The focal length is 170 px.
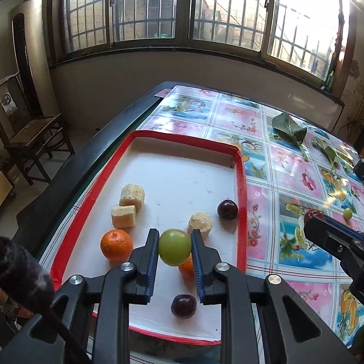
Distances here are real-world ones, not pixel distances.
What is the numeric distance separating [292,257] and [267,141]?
11.01 inches

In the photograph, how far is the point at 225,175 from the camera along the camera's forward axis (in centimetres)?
28.4

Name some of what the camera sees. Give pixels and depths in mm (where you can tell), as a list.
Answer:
- small dark box (361, 169)
- wooden chair (34, 134): 843 mm
- red-rimmed white tray (185, 179): 272 mm
- round green fruit (175, 247): 107 mm

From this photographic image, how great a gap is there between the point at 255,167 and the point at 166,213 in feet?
0.632

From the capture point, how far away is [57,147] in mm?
1417

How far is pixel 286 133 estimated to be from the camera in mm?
402

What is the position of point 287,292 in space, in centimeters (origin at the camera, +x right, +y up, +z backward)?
(4.8, -4.8, -5.4)

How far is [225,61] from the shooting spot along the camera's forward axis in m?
0.965

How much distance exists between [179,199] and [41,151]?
1.239 metres

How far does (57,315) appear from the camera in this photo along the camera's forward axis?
41 mm

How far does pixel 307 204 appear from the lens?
0.258 meters

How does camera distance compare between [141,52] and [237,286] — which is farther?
[141,52]

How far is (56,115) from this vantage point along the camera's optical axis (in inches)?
39.70

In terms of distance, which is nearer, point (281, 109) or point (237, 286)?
point (237, 286)

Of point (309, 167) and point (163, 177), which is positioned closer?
point (163, 177)

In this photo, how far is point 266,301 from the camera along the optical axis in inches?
2.28

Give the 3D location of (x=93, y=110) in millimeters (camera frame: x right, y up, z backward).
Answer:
(-880, 730, -1455)

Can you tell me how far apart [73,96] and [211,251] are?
1.899 m
